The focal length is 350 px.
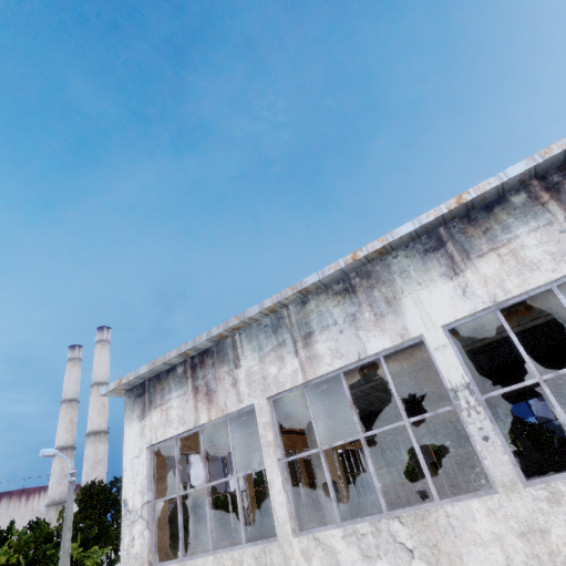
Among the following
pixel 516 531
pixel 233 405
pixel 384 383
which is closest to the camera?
pixel 516 531

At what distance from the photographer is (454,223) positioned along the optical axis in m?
7.18

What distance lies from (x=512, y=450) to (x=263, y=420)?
23223 mm

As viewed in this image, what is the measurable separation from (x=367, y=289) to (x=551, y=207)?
3566 millimetres

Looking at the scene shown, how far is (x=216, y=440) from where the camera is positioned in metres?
12.1

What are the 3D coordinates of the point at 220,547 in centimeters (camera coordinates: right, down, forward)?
(-192, 815, 1111)

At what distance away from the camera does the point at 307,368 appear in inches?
310

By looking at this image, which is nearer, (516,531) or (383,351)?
(516,531)

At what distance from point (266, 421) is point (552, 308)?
7008 mm

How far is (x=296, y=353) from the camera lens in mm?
8158

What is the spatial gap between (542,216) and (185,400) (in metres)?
9.00

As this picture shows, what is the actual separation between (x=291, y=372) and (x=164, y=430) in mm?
4184

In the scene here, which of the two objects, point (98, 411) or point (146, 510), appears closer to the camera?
point (146, 510)

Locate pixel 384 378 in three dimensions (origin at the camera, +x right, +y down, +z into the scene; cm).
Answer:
(279, 263, 988)

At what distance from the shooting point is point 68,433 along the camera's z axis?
4758cm

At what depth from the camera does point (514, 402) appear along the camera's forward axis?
20622mm

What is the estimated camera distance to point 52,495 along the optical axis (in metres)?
43.5

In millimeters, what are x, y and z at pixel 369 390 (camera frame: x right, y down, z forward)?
(4594, 5760, 19214)

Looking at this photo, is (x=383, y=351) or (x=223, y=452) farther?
(x=223, y=452)

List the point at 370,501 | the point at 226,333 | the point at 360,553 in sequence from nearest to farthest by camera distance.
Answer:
the point at 360,553
the point at 226,333
the point at 370,501

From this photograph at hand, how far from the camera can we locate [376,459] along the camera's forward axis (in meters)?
23.6

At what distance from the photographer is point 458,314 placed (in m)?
6.58

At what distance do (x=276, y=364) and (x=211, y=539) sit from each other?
401 centimetres
